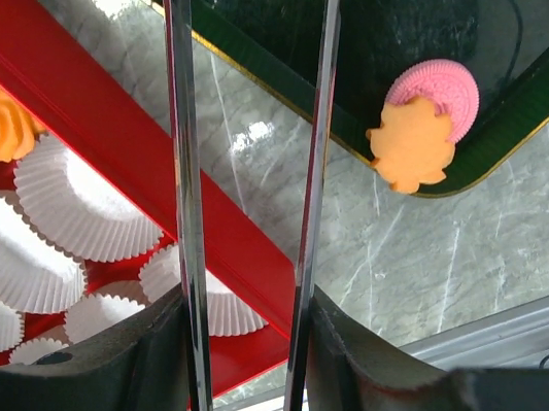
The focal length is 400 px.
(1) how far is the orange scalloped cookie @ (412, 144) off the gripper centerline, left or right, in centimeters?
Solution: right 7.1 cm
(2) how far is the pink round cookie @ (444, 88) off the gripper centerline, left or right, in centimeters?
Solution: right 8.6 cm
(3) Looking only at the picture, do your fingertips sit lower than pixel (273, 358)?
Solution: nope
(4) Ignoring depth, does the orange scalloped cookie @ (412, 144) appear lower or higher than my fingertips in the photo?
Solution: higher
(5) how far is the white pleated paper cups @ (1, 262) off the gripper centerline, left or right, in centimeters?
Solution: left 15.3 cm
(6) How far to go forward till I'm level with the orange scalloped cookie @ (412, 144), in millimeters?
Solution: 69 mm
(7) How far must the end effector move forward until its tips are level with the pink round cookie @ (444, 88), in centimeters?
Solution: 9.0 cm
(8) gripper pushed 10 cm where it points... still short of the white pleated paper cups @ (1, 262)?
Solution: nope
